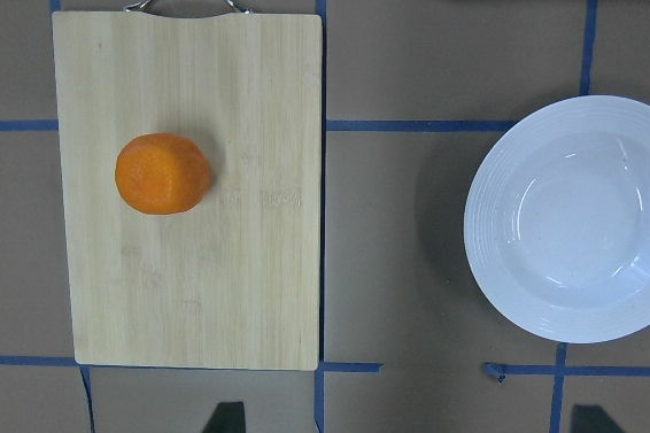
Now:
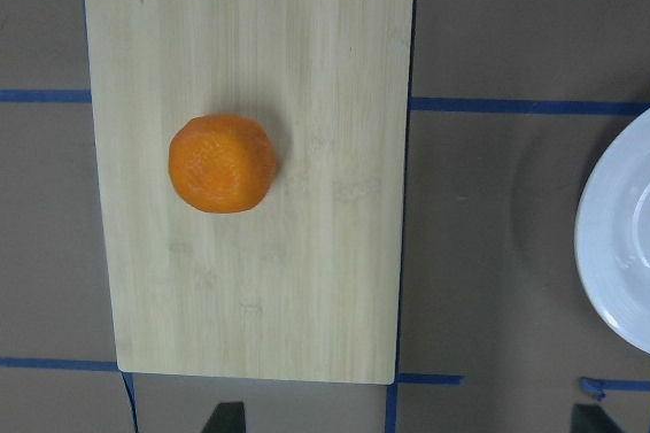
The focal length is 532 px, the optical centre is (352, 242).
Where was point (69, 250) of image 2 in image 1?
[36, 256]
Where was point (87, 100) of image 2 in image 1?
[55, 128]
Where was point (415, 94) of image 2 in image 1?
[328, 117]
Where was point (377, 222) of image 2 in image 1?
[298, 225]
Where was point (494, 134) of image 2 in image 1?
[394, 150]
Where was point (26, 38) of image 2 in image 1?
[5, 76]
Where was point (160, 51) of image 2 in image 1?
[114, 85]
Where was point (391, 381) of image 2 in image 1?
[315, 368]
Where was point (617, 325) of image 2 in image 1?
[505, 310]
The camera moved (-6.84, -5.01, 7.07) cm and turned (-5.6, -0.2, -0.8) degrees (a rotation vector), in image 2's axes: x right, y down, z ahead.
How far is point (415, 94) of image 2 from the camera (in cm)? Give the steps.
In image 1: (328, 117)
Lens distortion: small
With the camera's turn undone = (328, 117) rotated by (5.6, 0.2, 0.8) degrees = (331, 60)
Disparity in x = 331 − 415 = -84 px
Pixels from centre = 331 − 352 = -21 px
Depth = (focal length × move right − pixels from centre × move ahead) ÷ disparity = (532 × (-6.84) − (-21) × 7.07) ÷ (-84) = (-3638.88 − (-148.47)) ÷ (-84) = -3490.41 ÷ (-84) = 41.6 cm
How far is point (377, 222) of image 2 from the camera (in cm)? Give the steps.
In image 1: (298, 225)
Lens distortion: small
With the camera's turn undone = (298, 225) rotated by (5.6, 0.2, 0.8) degrees = (300, 172)
Disparity in x = 300 − 377 = -77 px
Pixels from centre = 300 − 352 = -52 px
Depth = (focal length × move right − pixels from centre × move ahead) ÷ disparity = (532 × (-6.84) − (-52) × 7.07) ÷ (-77) = (-3638.88 − (-367.64)) ÷ (-77) = -3271.24 ÷ (-77) = 42.5 cm
